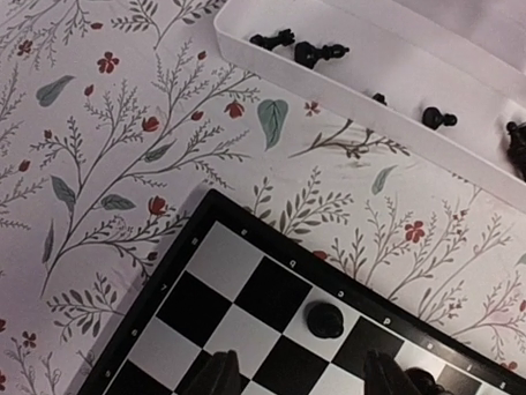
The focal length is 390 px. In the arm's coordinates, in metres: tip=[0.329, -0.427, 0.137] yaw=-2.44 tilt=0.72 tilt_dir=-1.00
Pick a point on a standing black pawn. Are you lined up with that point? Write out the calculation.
Standing black pawn: pixel (324, 319)
Where the gripper would land if lowered vertically: (280, 320)
Offset right in the image ≈ 0.024 m
Offset up in the image ≈ 0.001 m
Image right, in the arm's axes = (cos(yaw), sin(yaw)) = (cos(-2.44), sin(-2.44)) = (-0.764, -0.645)
Image up, in the arm's axes = (-sin(yaw), cos(yaw)) = (0.645, -0.764)
Move = offset right × image right + offset up × image up = 0.024 × (-0.764, -0.645) + 0.001 × (0.645, -0.764) = (-0.018, -0.016) m
Goal = tip + move = (0.329, -0.427) + (-0.018, -0.016) = (0.311, -0.443) m
Distance to move = √((-0.018)² + (-0.016)²) = 0.024 m
Lined up (within 0.02 m)? 0.024 ≥ 0.02, so no
